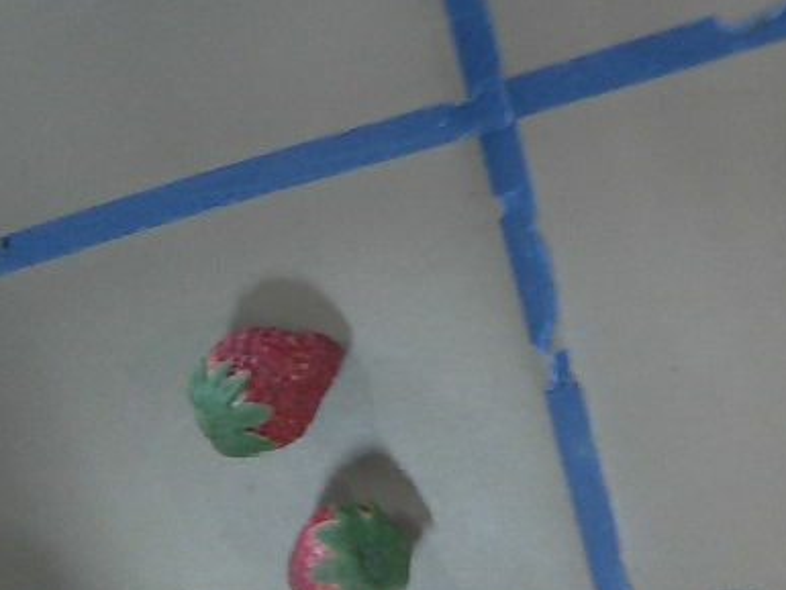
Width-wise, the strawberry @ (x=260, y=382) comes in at 3cm.
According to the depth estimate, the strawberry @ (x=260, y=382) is 23cm from the camera.
